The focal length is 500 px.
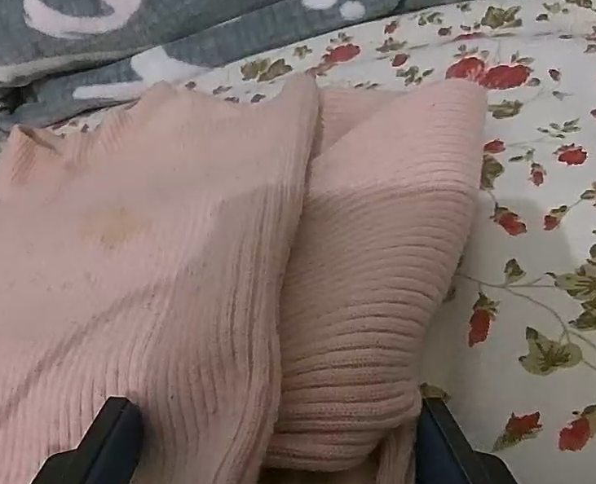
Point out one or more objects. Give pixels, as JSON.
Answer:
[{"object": "sweater", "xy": [119, 310]}]

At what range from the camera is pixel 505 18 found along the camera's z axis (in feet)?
0.781

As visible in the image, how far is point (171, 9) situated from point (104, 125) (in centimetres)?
9.0

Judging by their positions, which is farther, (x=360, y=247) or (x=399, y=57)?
(x=399, y=57)

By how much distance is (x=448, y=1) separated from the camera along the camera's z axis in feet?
0.870

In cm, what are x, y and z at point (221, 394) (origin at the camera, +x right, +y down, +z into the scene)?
(-1.6, 3.2, 10.2)

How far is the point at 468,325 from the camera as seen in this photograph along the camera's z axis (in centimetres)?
12.4

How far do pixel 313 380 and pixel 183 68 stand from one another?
0.878 feet

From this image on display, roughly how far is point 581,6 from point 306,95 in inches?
6.82

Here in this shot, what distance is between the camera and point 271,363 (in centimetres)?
10.3

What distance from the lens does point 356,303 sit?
0.366 ft

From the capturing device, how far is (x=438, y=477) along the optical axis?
3.38 inches

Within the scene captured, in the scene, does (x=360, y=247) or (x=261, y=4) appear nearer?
(x=360, y=247)

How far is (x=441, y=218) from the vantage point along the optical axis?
0.415 feet

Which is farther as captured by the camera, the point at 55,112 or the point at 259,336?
the point at 55,112

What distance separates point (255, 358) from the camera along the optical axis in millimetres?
104

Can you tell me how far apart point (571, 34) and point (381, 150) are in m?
0.148

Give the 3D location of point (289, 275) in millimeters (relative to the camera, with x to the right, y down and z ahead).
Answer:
(-2, 8, 128)
